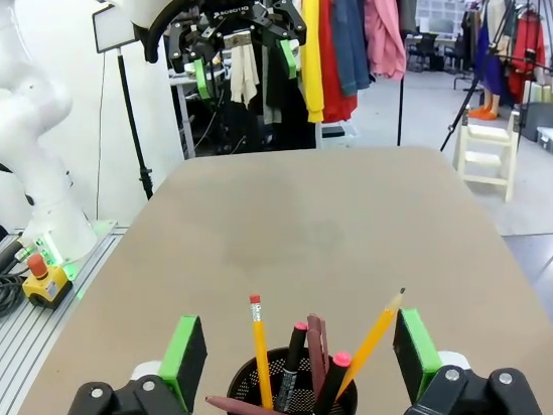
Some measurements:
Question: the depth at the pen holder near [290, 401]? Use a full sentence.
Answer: The camera sees the pen holder near [290, 401] at a depth of 0.236 m.

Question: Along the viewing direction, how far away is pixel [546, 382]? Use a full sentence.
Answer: From the lens, pixel [546, 382] is about 0.262 m away.

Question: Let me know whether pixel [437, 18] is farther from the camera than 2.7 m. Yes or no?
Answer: Yes.

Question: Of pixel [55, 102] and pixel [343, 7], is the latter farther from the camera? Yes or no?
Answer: Yes.

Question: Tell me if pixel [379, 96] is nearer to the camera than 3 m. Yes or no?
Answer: No.

